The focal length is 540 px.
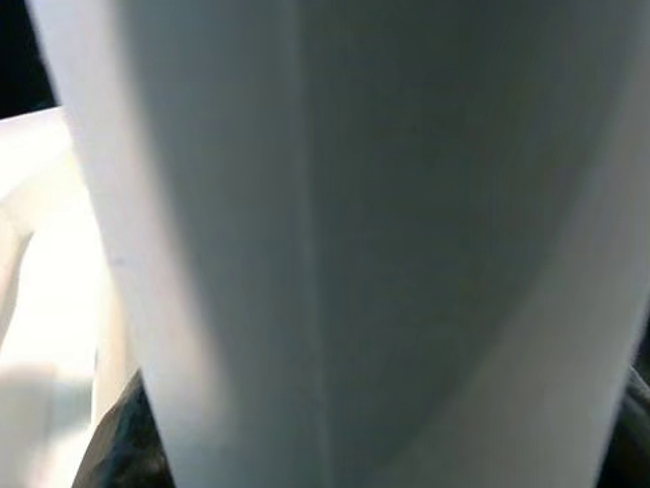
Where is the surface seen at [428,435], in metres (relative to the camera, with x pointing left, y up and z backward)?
(-0.011, -0.020, -0.059)

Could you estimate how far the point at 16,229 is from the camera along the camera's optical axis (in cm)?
30.2

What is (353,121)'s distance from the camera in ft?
0.145

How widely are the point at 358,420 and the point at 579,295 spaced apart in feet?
0.083

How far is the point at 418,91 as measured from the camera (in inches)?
1.73

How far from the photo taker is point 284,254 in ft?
0.159

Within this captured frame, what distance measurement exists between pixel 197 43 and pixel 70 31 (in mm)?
13

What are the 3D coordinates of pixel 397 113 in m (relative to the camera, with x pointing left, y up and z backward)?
(-0.006, 0.011, -0.044)

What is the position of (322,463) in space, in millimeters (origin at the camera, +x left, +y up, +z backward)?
(0, -23, -59)

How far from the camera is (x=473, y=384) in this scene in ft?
0.186

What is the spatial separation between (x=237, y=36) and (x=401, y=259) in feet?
0.078

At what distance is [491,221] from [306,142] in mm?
18

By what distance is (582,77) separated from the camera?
4.7 centimetres

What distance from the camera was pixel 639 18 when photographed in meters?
0.046

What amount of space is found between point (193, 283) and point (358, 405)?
0.81 inches

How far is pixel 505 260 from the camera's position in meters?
0.052

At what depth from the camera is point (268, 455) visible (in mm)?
59

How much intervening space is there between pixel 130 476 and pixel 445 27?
5.7 cm
